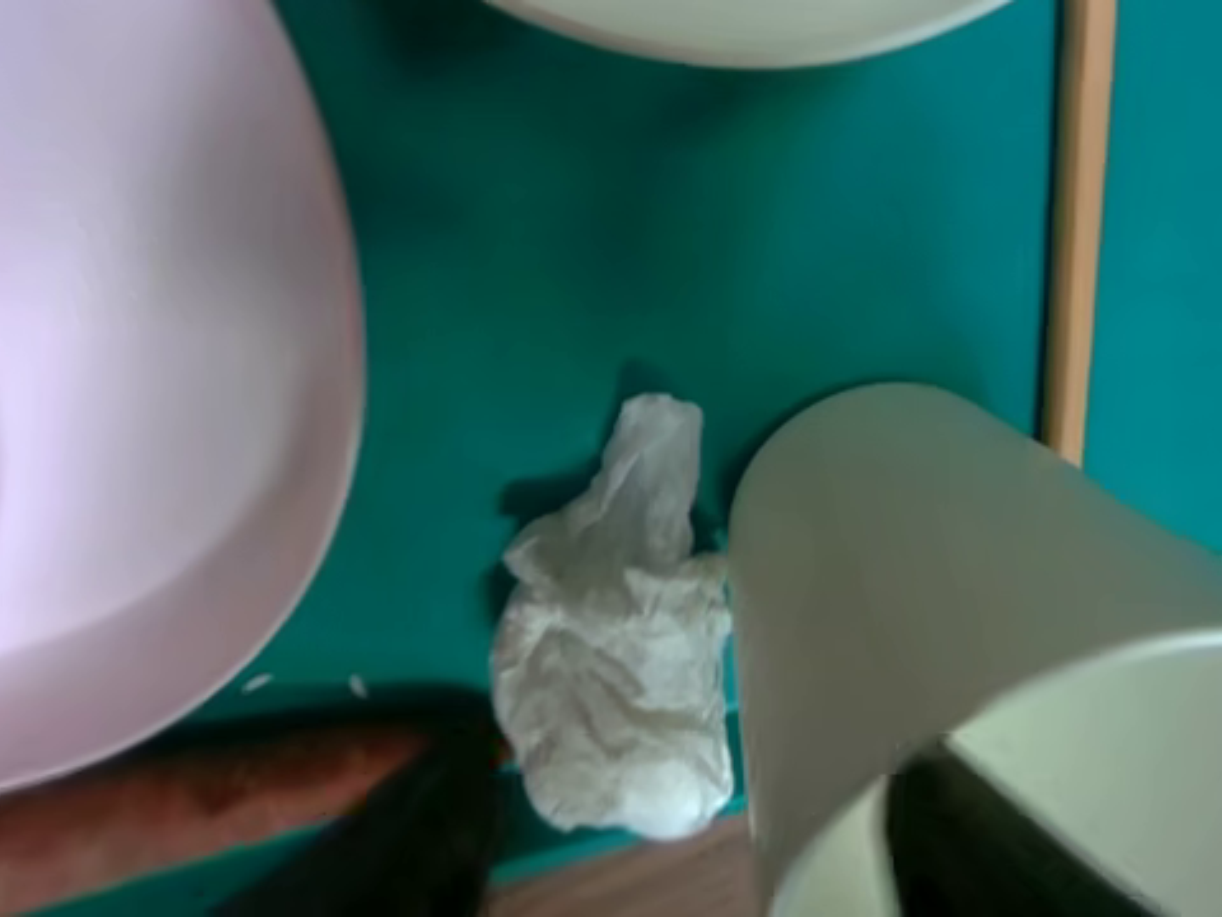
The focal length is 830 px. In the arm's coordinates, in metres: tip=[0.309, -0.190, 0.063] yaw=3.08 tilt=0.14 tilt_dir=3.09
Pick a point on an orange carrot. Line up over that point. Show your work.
Orange carrot: pixel (110, 816)
Where the gripper would land: (647, 515)
Gap right in the picture ≈ -0.102 m
Gap up in the picture ≈ -0.055 m
Picture right, in the arm's axes = (cos(yaw), sin(yaw)) = (cos(3.08), sin(3.08)) = (-0.998, 0.062)
Picture up, in the arm's axes = (-sin(yaw), cos(yaw)) = (-0.062, -0.998)
Move = gap right × picture right + gap up × picture up = -0.102 × (-0.998, 0.062) + (-0.055) × (-0.062, -0.998) = (0.105, 0.049) m
New position = tip + move = (0.309, -0.190) + (0.105, 0.049) = (0.414, -0.141) m
Distance to move = √(0.105² + 0.049²) = 0.116 m
Lined up to begin with (within 0.02 m)? 0.116 ≥ 0.02, so no
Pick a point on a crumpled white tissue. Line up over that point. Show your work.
Crumpled white tissue: pixel (619, 648)
Where the gripper would land: (647, 515)
Gap right in the picture ≈ -0.007 m
Gap up in the picture ≈ -0.024 m
Picture right, in the arm's axes = (cos(yaw), sin(yaw)) = (cos(3.08), sin(3.08)) = (-0.998, 0.062)
Picture up, in the arm's axes = (-sin(yaw), cos(yaw)) = (-0.062, -0.998)
Move = gap right × picture right + gap up × picture up = -0.007 × (-0.998, 0.062) + (-0.024) × (-0.062, -0.998) = (0.008, 0.024) m
New position = tip + move = (0.309, -0.190) + (0.008, 0.024) = (0.317, -0.166) m
Distance to move = √(0.008² + 0.024²) = 0.025 m
Lined up to begin with (within 0.02 m)? 0.025 ≥ 0.02, so no
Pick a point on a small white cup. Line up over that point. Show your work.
Small white cup: pixel (1075, 666)
Where the gripper would land: (647, 515)
Gap right in the picture ≈ 0.034 m
Gap up in the picture ≈ 0.022 m, after correcting for the viewing angle (in raw pixels, the point is below the landing spot)
Picture right, in the arm's axes = (cos(yaw), sin(yaw)) = (cos(3.08), sin(3.08)) = (-0.998, 0.062)
Picture up, in the arm's axes = (-sin(yaw), cos(yaw)) = (-0.062, -0.998)
Move = gap right × picture right + gap up × picture up = 0.034 × (-0.998, 0.062) + 0.022 × (-0.062, -0.998) = (-0.035, -0.020) m
New position = tip + move = (0.309, -0.190) + (-0.035, -0.020) = (0.274, -0.210) m
Distance to move = √((-0.035)² + (-0.020)²) = 0.040 m
Lined up to begin with (within 0.02 m)? 0.040 ≥ 0.02, so no
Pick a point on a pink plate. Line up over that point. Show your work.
Pink plate: pixel (85, 383)
Where the gripper would land: (647, 515)
Gap right in the picture ≈ -0.089 m
Gap up in the picture ≈ 0.026 m
Picture right, in the arm's axes = (cos(yaw), sin(yaw)) = (cos(3.08), sin(3.08)) = (-0.998, 0.062)
Picture up, in the arm's axes = (-sin(yaw), cos(yaw)) = (-0.062, -0.998)
Move = gap right × picture right + gap up × picture up = -0.089 × (-0.998, 0.062) + 0.026 × (-0.062, -0.998) = (0.087, -0.031) m
New position = tip + move = (0.309, -0.190) + (0.087, -0.031) = (0.396, -0.221) m
Distance to move = √(0.087² + (-0.031)²) = 0.092 m
Lined up to begin with (within 0.02 m)? 0.092 ≥ 0.02, so no
